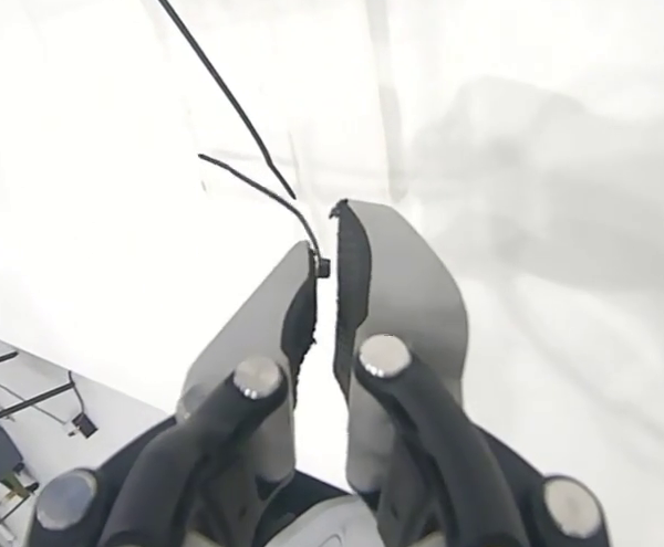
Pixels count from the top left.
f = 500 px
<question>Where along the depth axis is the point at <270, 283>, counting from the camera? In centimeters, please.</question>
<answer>11.2 cm.</answer>
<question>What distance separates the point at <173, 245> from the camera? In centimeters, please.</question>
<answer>25.5 cm.</answer>
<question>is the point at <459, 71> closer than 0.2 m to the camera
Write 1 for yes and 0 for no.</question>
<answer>1</answer>
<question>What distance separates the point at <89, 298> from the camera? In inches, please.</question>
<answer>13.8 in.</answer>
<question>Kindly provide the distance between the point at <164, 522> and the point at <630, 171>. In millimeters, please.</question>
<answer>124 mm.</answer>
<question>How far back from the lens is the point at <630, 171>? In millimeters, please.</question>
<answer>118 mm.</answer>
